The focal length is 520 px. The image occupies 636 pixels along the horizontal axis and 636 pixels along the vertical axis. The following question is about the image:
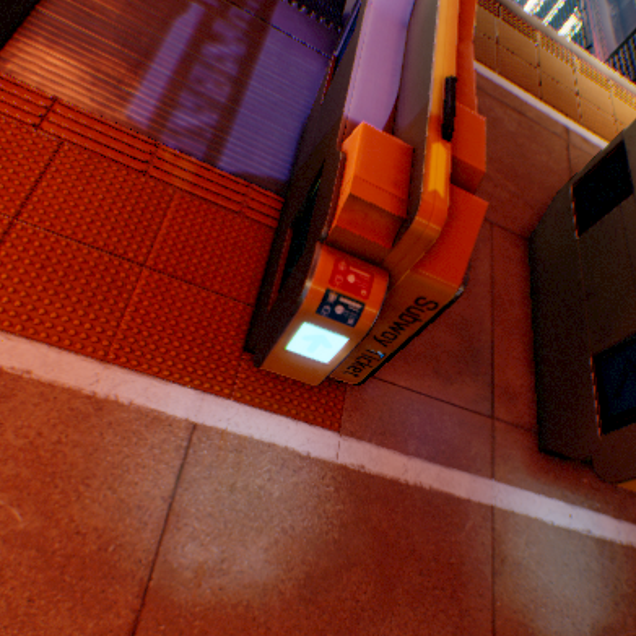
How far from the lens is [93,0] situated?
318cm

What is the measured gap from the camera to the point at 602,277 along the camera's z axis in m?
2.85

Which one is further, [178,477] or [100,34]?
[100,34]

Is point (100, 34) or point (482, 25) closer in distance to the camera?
point (100, 34)

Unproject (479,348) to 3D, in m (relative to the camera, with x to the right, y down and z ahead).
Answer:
(0.96, 0.19, 3.02)

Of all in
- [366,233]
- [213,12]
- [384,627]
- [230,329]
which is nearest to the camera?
[366,233]

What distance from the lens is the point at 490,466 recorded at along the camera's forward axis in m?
2.62

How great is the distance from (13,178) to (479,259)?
257 centimetres

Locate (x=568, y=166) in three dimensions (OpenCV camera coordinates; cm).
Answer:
(218, -129, 451)

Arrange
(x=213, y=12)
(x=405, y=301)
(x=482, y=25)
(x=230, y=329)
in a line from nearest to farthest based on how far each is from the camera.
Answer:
(x=405, y=301)
(x=230, y=329)
(x=213, y=12)
(x=482, y=25)

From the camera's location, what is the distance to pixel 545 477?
8.95 ft

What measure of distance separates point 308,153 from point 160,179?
741 mm

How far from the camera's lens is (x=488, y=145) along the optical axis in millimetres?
4151

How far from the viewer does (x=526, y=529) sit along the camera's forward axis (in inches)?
98.7

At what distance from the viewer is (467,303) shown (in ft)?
10.4

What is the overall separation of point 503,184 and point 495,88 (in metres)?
1.17

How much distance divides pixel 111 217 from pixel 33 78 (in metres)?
0.83

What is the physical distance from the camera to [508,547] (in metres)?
2.41

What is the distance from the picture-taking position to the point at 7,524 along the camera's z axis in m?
1.77

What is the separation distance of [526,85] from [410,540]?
4.35 metres

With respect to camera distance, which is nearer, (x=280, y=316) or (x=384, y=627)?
(x=280, y=316)

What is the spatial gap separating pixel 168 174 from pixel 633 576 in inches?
129

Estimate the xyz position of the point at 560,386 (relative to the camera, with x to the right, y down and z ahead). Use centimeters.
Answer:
(138, 39, 283)
